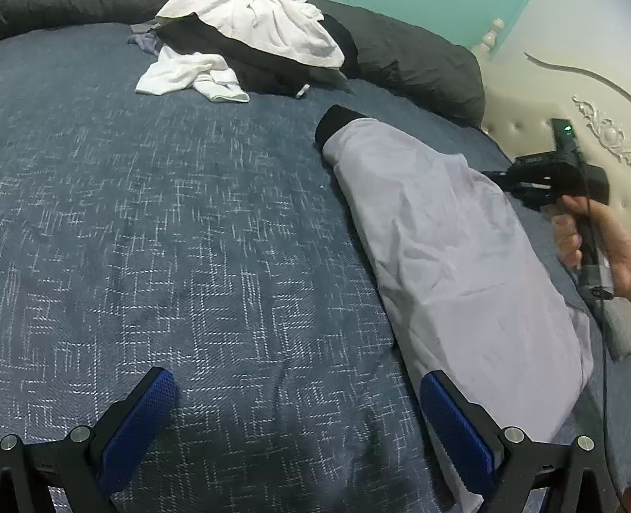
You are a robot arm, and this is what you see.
Camera distance of the spot at x=160, y=418? Give it in cm. -> 8.8 cm
Camera distance of the spot at x=179, y=401? Give it in cm. -> 11.2 cm
Camera distance of the spot at x=513, y=252? Give it in cm. -> 21.4 cm
Camera distance of the spot at x=434, y=231? Give it in cm. -> 19.5 cm
Camera distance of the spot at x=332, y=421? Give it in cm. -> 13.7 cm
Camera distance of the spot at x=349, y=343? Give it in cm. -> 17.4 cm
need distance the spot at x=513, y=252 to the spot at x=349, y=343
Give it in cm. -> 16.1 cm
how far away is the spot at x=382, y=45 from the camera in this shot
Give it in cm. -> 59.7 cm
